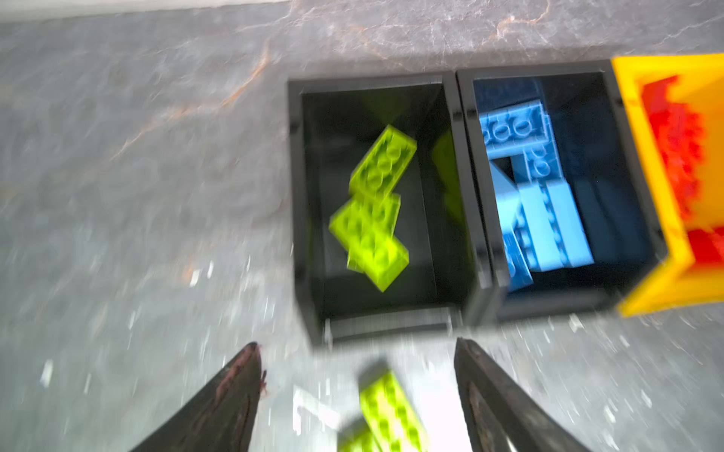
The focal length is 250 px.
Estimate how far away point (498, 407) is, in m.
0.062
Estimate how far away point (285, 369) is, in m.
0.213
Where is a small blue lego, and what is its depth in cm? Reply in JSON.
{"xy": [514, 127], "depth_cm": 21.6}
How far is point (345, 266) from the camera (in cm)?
22.6
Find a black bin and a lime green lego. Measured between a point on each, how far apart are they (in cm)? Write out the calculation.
Black bin: pixel (340, 112), depth ≈ 19.5 cm
Lime green lego: pixel (388, 411), depth ≈ 19.2 cm
Offset across the image ≈ 21.7 cm
Depth offset = 19.5 - 19.2 = 0.3 cm
Straight-line distance = √(offset across the image² + depth offset²) = √(21.7² + 0.3²) = 21.7 cm
